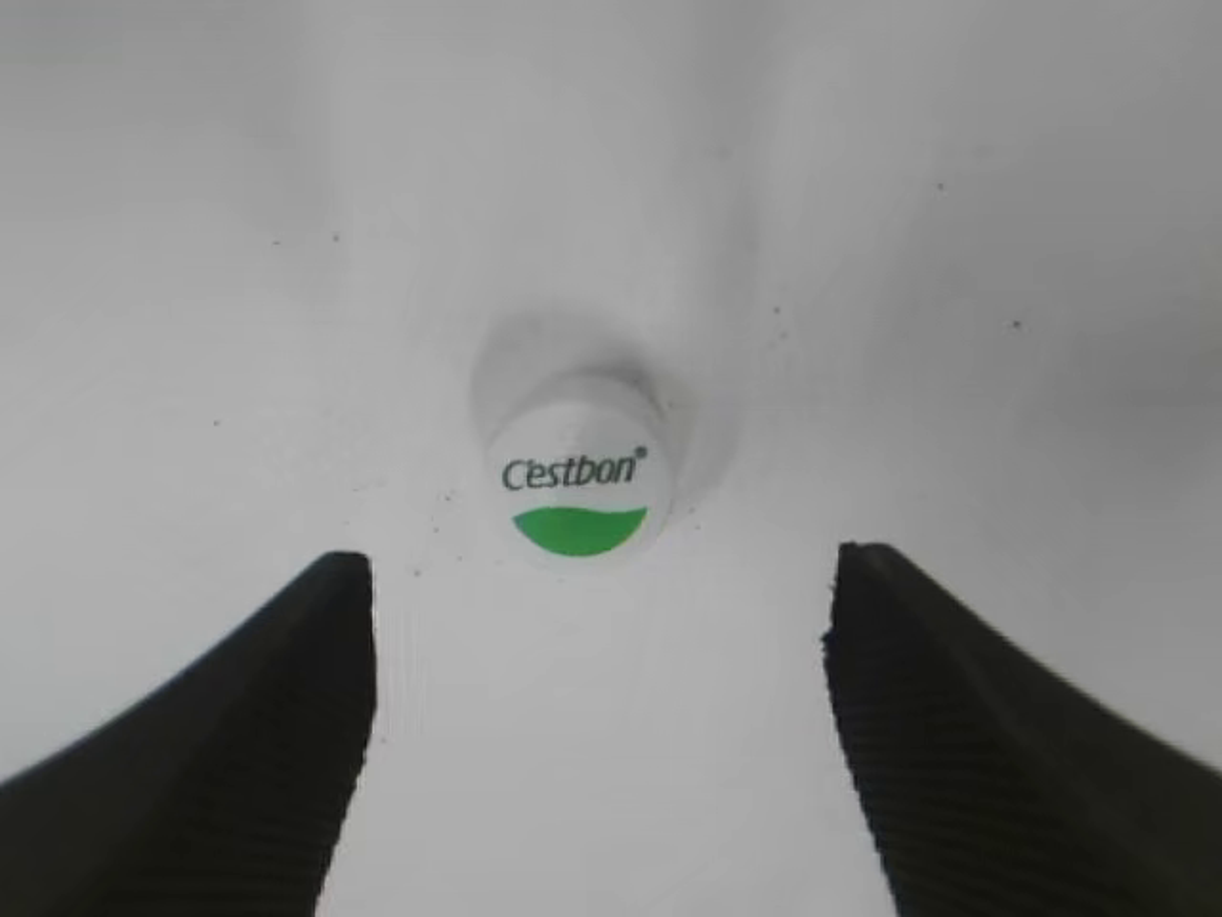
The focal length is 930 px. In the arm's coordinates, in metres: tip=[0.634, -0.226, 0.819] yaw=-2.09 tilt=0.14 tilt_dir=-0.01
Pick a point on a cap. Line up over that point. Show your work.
Cap: at (575, 484)
Spot straight below the gripper: (611, 568)
Offset right in the image ≈ -0.005 m
Offset up in the image ≈ 0.013 m
Image right, in the arm's axes = (cos(yaw), sin(yaw)) = (cos(-2.09), sin(-2.09)) = (-0.496, -0.868)
Image up, in the arm's axes = (-sin(yaw), cos(yaw)) = (0.868, -0.496)
Move = offset right × image right + offset up × image up = -0.005 × (-0.496, -0.868) + 0.013 × (0.868, -0.496) = (0.014, -0.002) m
Goal = tip + move = (0.634, -0.226) + (0.014, -0.002) = (0.648, -0.228) m
Distance to move = √(0.014² + (-0.002)²) = 0.014 m
Lined up already (within 0.02 m)? 0.014 < 0.02, so yes
